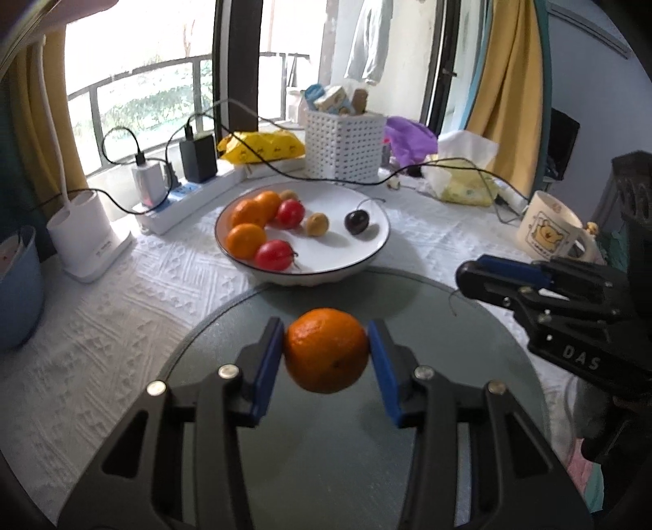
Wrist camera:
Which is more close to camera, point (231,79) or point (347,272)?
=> Should be point (347,272).
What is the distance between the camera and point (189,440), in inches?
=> Around 4 inches.
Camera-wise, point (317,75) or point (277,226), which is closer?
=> Point (277,226) is closer.
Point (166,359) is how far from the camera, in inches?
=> It's 6 inches away.
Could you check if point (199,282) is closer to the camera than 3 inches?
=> no
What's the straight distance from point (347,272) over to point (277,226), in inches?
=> 4 inches or so.
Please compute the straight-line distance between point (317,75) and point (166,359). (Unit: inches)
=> They're about 88 inches apart.
